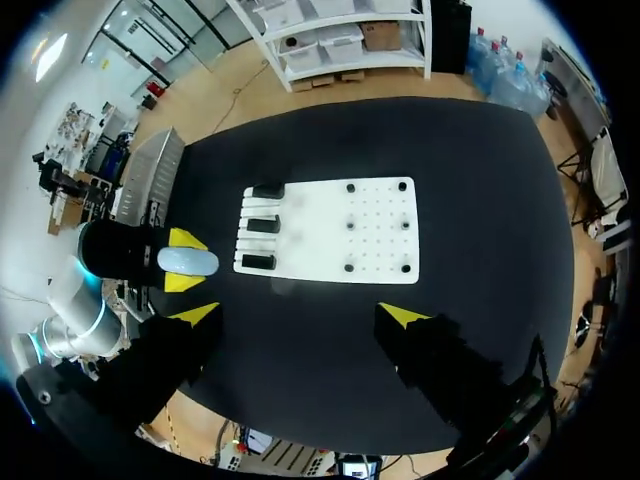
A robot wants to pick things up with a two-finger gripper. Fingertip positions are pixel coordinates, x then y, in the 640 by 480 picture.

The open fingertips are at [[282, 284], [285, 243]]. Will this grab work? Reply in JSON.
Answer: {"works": false, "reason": "misses"}

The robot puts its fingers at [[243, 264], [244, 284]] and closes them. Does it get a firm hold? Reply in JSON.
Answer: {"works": false, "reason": "slips"}

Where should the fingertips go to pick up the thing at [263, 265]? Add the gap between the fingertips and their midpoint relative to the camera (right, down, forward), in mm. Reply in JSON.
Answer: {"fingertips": [[261, 276], [262, 249]], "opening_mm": 43, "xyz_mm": [-72, 48, 332]}

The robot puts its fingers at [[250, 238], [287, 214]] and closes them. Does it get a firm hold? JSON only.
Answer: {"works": true}

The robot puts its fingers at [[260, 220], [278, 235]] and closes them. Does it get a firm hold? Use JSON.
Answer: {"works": false, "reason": "finger_hits_object"}

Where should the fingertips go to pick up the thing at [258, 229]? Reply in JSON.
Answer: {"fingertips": [[267, 240], [268, 215]]}

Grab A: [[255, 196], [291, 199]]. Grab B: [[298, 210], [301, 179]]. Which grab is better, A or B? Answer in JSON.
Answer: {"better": "A", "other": "misses"}

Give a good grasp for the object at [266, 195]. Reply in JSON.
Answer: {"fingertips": [[268, 210], [277, 179]]}

